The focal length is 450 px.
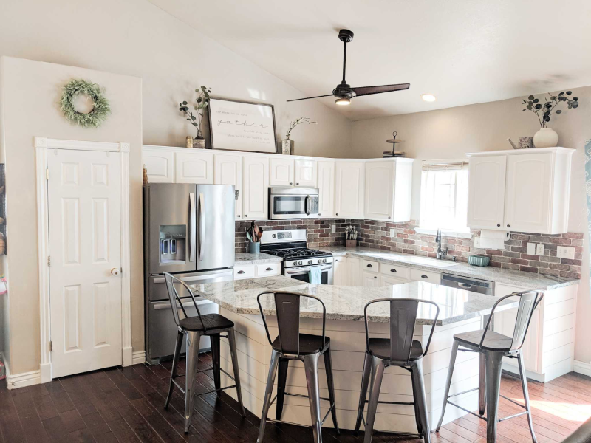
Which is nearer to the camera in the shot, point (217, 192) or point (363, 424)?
point (363, 424)

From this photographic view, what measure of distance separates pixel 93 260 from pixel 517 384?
13.1 ft

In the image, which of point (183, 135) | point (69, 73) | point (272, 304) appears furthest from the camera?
point (183, 135)

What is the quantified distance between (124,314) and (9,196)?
1.44 m

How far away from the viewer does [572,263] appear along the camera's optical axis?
436 cm

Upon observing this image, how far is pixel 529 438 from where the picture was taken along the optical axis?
10.3 ft

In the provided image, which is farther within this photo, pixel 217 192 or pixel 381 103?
pixel 381 103

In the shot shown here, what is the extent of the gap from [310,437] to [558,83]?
384 cm

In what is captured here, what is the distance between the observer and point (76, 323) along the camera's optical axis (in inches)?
162

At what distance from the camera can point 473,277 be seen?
4.50 meters

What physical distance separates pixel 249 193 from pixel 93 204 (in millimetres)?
1856

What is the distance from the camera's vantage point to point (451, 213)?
550cm

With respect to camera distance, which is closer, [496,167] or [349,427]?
[349,427]

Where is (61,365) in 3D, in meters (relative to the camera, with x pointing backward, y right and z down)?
(-4.06, -2.09, 1.28)

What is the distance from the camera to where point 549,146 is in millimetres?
4320

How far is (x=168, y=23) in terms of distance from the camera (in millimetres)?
5066

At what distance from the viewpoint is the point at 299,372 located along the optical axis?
3.13 m

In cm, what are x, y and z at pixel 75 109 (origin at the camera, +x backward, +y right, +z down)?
(-395, -191, -97)

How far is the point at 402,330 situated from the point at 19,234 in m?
3.22

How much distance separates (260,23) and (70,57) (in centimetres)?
191

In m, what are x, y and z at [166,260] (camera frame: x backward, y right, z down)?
(-4.43, -1.26, 0.38)

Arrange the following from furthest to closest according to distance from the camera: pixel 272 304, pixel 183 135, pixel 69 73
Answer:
pixel 183 135
pixel 69 73
pixel 272 304

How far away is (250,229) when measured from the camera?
5.83m
